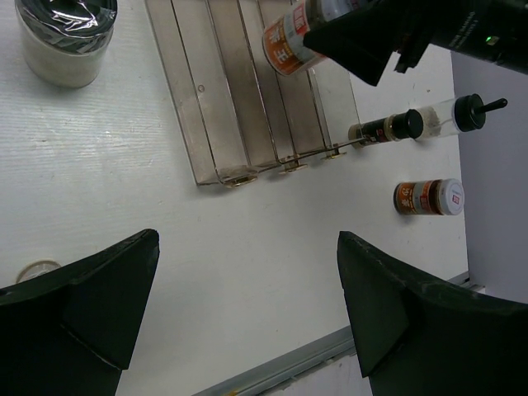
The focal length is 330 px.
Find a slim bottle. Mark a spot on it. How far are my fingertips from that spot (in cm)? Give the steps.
Where the fingertips would meet: pixel (246, 237), depth ≈ 14.9 cm
Slim bottle: pixel (451, 117), depth ≈ 55.9 cm
Forward = object depth - fingertip depth = 55.9 - 14.9 = 41.0 cm
Right of the fingertips ≈ 34.4 cm
Down from the fingertips ≈ -16.3 cm
Distance = √(forward² + right² + down²) = √(41.0² + 34.4² + (-16.3)²) = 55.9 cm
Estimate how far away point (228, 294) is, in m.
0.40
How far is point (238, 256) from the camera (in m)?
0.41
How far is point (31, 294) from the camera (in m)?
0.07
